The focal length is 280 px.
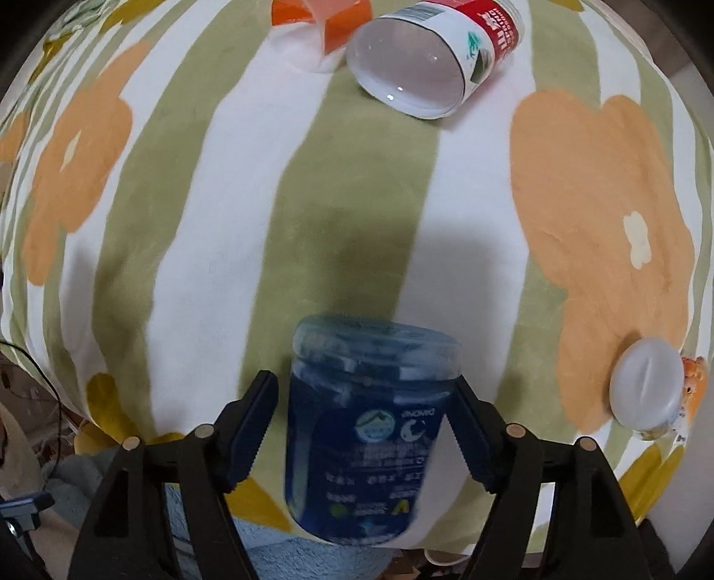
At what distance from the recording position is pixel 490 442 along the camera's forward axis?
2.68 inches

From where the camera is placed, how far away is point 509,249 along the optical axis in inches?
4.21

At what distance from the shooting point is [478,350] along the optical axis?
4.28 inches

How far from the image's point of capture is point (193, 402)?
0.346 feet

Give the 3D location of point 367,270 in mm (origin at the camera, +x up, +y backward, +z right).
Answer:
(11, -104, 3)

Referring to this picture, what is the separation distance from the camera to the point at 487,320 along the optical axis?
0.108m

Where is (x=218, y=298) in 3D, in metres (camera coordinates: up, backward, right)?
(0.000, -0.103, -0.058)

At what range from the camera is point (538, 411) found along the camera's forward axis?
0.356ft

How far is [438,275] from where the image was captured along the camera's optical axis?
106 mm

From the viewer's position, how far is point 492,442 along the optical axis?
0.223 feet

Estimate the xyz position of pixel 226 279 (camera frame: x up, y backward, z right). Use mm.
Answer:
(8, -103, -54)

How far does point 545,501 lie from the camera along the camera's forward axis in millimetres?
110
